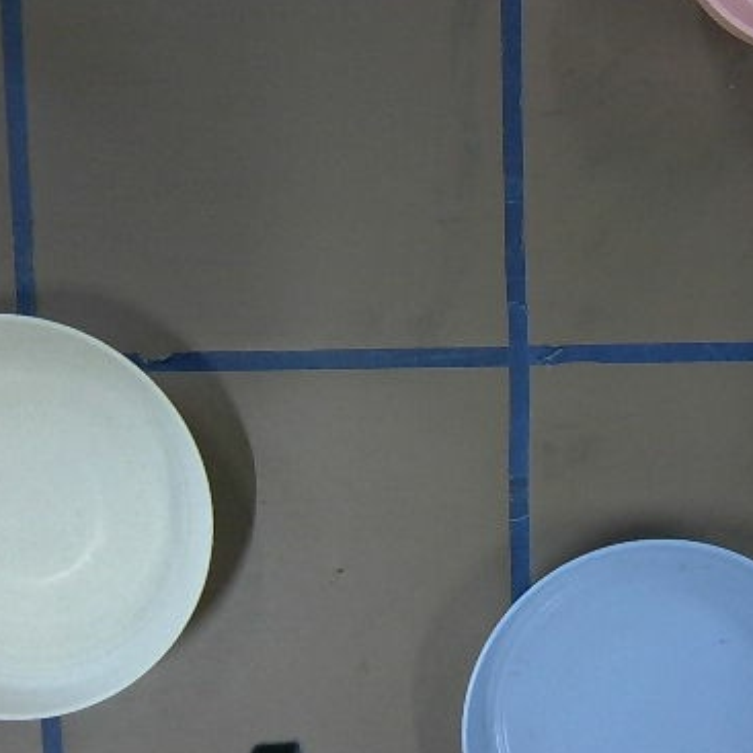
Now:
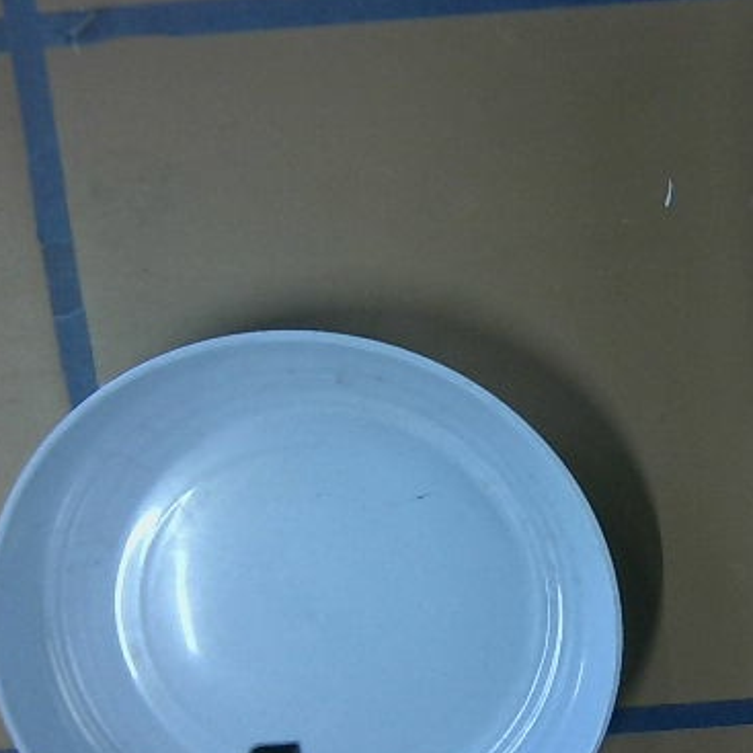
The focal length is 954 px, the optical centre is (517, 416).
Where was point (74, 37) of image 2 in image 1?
[548, 361]
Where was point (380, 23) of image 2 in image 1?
[724, 364]
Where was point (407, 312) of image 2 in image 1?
[722, 527]
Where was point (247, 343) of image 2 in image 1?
[641, 544]
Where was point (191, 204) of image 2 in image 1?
[602, 458]
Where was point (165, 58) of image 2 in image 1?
[598, 376]
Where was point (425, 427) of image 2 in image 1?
[733, 598]
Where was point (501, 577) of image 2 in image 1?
out of view
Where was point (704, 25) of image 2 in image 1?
out of view
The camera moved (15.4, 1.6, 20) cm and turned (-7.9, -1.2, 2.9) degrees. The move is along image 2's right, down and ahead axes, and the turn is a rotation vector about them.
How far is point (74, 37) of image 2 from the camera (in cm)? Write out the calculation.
In image 1: (548, 361)
Lens distortion: small
Corrected for the turn = (548, 361) rotated by (7.9, 1.2, -2.9) degrees = (563, 225)
Shift in x = 563 - 74 = 489 px
Pixels from centre = 563 - 517 = 46 px
Depth = (focal length × move right - pixels from centre × move ahead) / shift = (954 × 15.4 - 46 × 20) / 489 = (14691.6 - 920) / 489 = 13771.6 / 489 = 28.2 cm
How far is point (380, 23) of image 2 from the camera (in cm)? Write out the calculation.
In image 1: (724, 364)
Lens distortion: small
Corrected for the turn = (724, 364) rotated by (7.9, 1.2, -2.9) degrees = (743, 218)
Shift in x = 743 - 380 = 363 px
Pixels from centre = 743 - 517 = 226 px
Depth = (focal length × move right - pixels from centre × move ahead) / shift = (954 × 15.4 - 226 × 20) / 363 = (14691.6 - 4520) / 363 = 10171.6 / 363 = 28.0 cm
